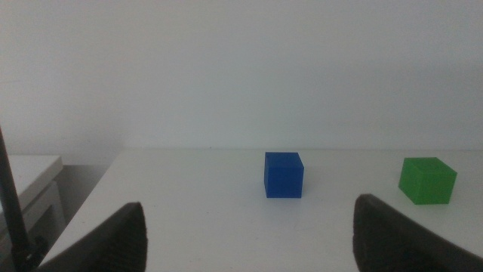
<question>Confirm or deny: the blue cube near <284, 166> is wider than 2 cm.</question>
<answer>Yes.</answer>
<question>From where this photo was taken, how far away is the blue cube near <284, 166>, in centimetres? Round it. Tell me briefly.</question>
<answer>The depth of the blue cube near <284, 166> is 48 cm.</answer>
